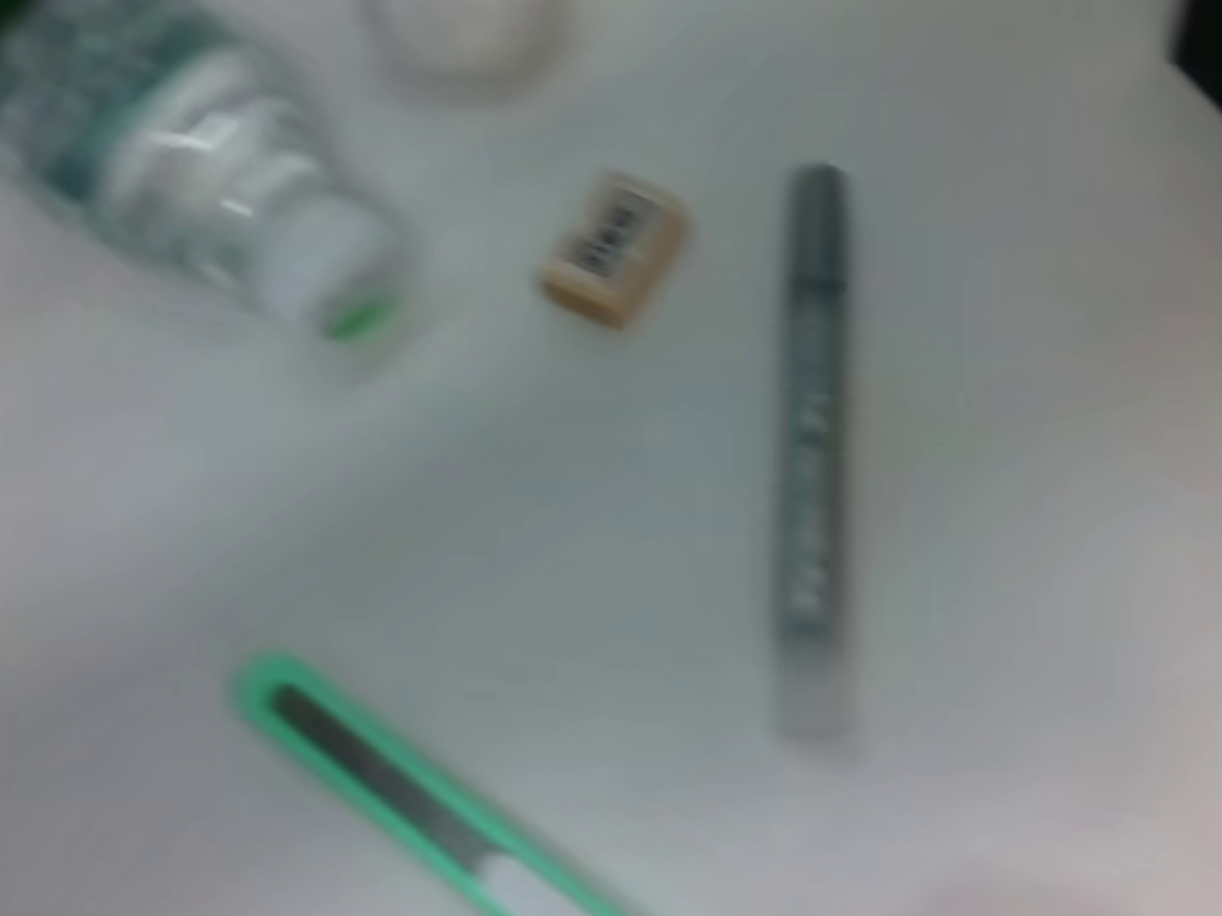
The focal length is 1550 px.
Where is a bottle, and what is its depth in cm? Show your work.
Position in the image: (106, 91)
Edge pixels: (45, 202), (199, 6)
Apparent size = √((199 − 45)² + (202 − 6)²) = 249 px
Physical size ≈ 5.7 cm
Distance from the camera = focal length × physical size / apparent size = 1550 × 5.7 / 249 = 35.5 cm
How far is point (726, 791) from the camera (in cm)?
30.9
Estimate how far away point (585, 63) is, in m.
0.392
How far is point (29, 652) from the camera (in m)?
0.345
